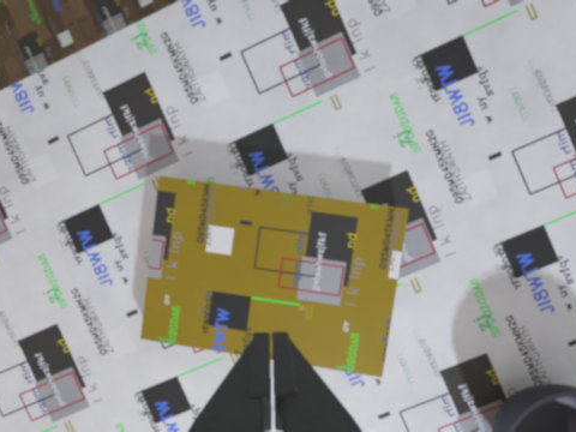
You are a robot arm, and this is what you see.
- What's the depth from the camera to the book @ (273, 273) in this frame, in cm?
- 22.0 centimeters
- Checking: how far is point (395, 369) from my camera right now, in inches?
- 9.6 inches
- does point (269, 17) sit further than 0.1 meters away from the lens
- Yes
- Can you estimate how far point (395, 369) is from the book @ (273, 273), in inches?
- 5.0 inches
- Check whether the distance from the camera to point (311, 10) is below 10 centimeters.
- No
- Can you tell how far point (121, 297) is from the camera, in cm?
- 23.2 centimeters
